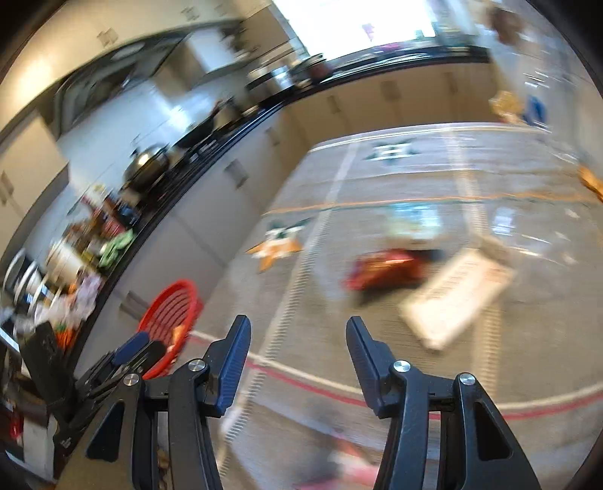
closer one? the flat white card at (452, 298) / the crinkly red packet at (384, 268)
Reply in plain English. That's the flat white card.
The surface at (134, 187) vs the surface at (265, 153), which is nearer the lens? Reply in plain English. The nearer one is the surface at (134, 187).
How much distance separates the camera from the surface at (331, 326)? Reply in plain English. 21.6 centimetres, roughly.
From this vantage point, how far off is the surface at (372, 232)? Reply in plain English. It's 27.1 centimetres away.
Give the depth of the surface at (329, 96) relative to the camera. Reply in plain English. Roughly 121.9 centimetres.
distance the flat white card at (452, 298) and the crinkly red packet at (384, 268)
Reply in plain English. It's about 6.8 centimetres.
